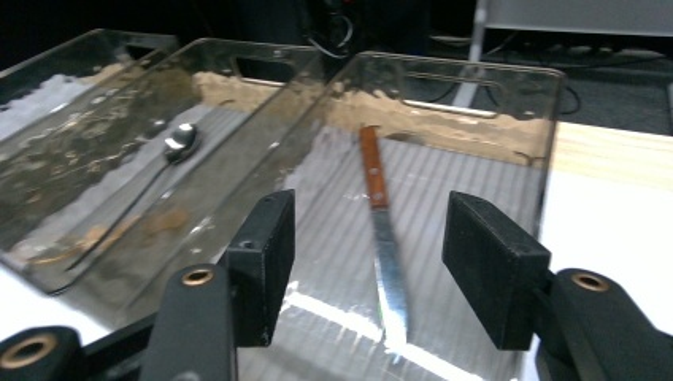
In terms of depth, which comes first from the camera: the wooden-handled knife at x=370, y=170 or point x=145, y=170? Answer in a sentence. The closer one is the wooden-handled knife at x=370, y=170.
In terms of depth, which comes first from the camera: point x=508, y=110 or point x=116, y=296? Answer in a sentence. The closer one is point x=116, y=296.
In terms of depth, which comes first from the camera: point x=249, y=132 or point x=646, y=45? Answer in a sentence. The closer one is point x=249, y=132.
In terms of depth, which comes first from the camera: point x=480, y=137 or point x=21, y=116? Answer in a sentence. The closer one is point x=480, y=137.
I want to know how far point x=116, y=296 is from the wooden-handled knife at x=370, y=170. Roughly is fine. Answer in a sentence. I get 194 mm.
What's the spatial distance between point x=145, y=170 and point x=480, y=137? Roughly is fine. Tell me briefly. About 317 mm.
